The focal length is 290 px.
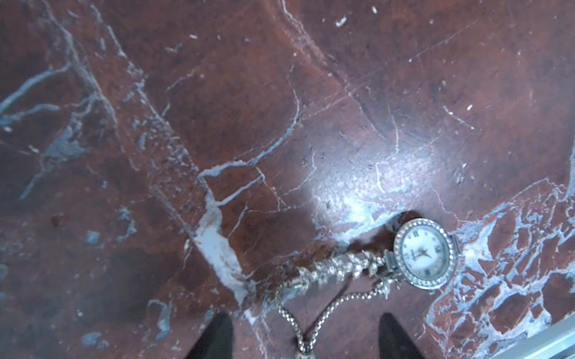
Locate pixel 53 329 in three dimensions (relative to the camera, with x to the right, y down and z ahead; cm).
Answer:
(-8.2, 4.9, 11.2)

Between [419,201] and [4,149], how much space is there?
0.482 feet

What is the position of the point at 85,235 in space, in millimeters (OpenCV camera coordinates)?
(-68, 17, 105)

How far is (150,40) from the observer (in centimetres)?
9.3

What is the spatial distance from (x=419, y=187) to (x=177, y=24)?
10.8 cm

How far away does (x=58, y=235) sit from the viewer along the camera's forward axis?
104 mm

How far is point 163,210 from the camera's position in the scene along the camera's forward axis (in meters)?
0.107

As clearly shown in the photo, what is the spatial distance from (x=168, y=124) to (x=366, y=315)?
112 mm

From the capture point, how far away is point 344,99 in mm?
107

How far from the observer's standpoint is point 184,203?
108mm

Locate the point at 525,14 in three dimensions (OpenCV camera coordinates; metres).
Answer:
(0.097, -0.063, 0.109)

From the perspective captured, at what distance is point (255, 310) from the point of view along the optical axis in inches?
4.85

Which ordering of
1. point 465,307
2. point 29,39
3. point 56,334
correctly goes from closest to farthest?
1. point 29,39
2. point 56,334
3. point 465,307

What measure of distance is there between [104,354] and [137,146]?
76 mm

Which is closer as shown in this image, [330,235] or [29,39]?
[29,39]

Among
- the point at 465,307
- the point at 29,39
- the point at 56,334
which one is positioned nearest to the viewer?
the point at 29,39

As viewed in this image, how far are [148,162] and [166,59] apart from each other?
3.2cm

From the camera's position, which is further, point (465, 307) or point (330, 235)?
point (465, 307)

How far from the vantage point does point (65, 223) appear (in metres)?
0.103

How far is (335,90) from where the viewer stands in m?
0.105

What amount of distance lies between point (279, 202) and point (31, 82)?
0.275ft

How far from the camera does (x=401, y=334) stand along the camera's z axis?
8.2cm

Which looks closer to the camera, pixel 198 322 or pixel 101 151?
pixel 101 151
